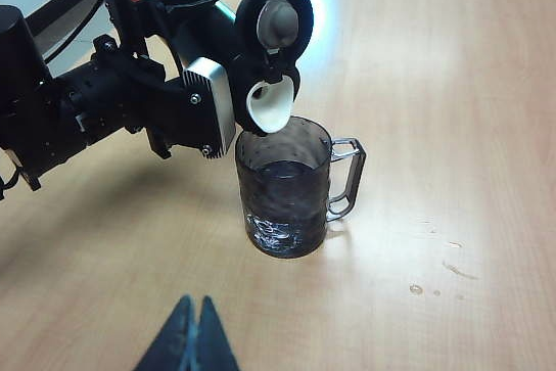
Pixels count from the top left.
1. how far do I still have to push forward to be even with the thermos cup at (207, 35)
26.5 centimetres.
